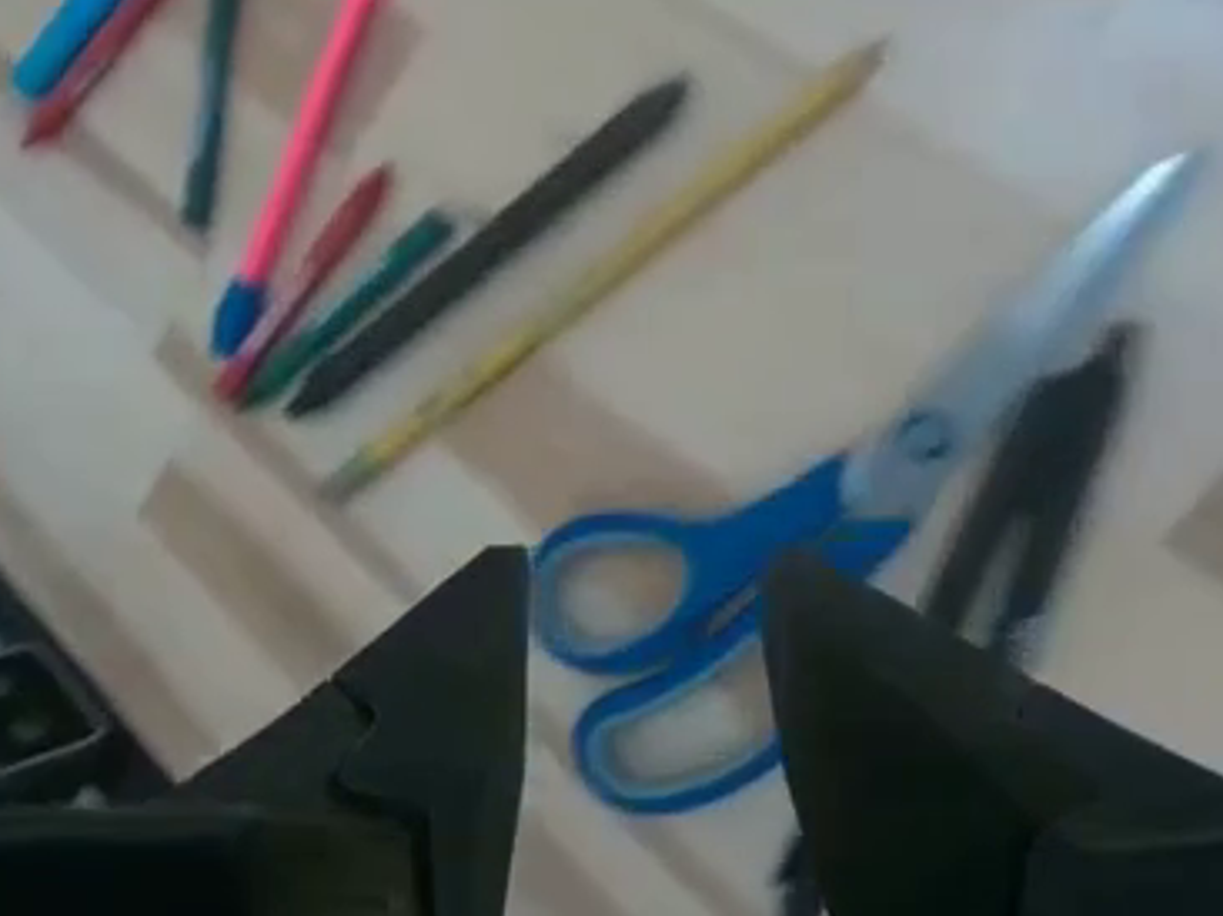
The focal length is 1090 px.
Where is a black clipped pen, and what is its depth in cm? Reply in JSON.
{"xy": [643, 122], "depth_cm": 27.7}
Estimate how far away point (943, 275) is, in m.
0.25
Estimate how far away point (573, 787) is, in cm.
28.2
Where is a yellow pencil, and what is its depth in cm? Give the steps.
Position in the image: (736, 162)
Edge pixels: (327, 495), (884, 46)
Span in the image = √((884 - 327)² + (495 - 46)²) = 715 px
Real span ≈ 19.1 cm
Depth = focal length × real span / span in the image = 1090 × 19.1 / 715 = 29.1 cm
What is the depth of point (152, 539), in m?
0.35
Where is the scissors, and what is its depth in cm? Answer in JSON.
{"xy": [843, 513], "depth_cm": 24.9}
